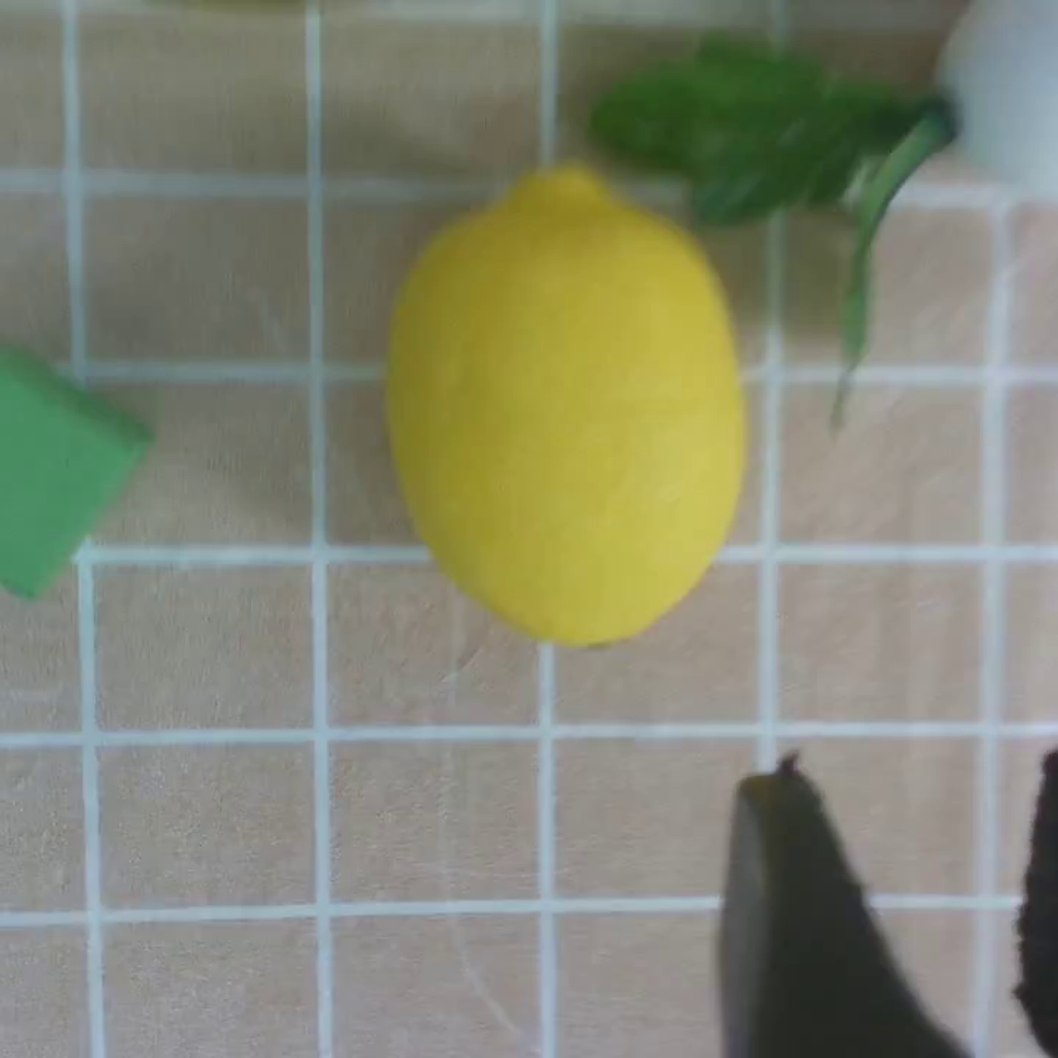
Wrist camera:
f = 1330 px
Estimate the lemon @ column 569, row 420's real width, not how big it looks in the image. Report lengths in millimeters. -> roughly 63 mm
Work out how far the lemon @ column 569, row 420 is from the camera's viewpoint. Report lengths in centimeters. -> roughly 22.4 cm
